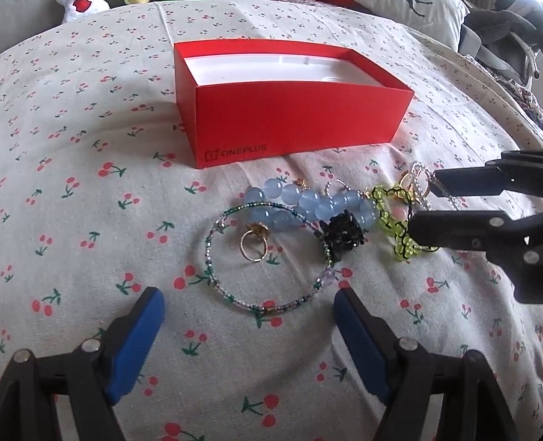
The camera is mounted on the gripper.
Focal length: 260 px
Camera-to-spot at pixel (x=103, y=111) range?
a: 17.5 cm
b: 11.2 cm
c: 27.5 cm
a: 17.5 cm

Camera distance of the spot at pixel (x=393, y=58)?
a: 77.6 cm
b: 40.6 cm
c: 21.2 cm
b: 40.6 cm

Does the gap between the lens and the spot at pixel (x=363, y=137) exceed 25 cm?
a: No
b: Yes
a: No

In three-dimensional space, how far apart are the spot at pixel (x=228, y=437) and the spot at pixel (x=393, y=58)?
a: 58.1 cm
b: 26.9 cm
a: 58.1 cm

